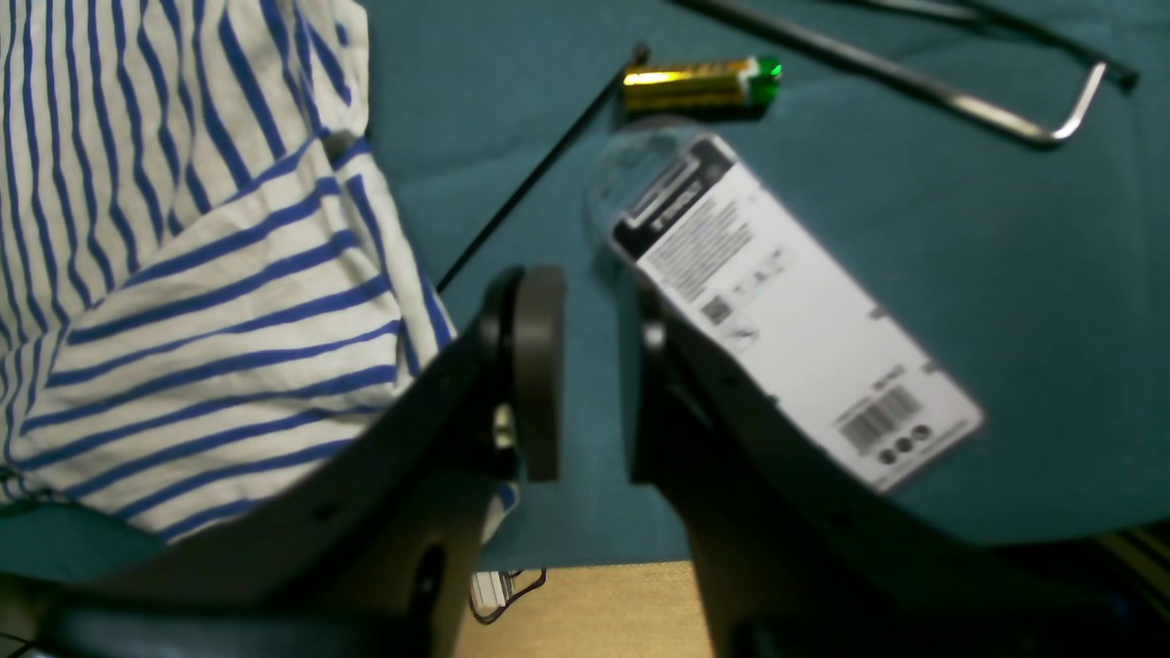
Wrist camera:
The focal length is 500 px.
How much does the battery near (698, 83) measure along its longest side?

It's 1.9 inches long.

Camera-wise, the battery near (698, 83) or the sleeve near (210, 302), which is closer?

It's the battery.

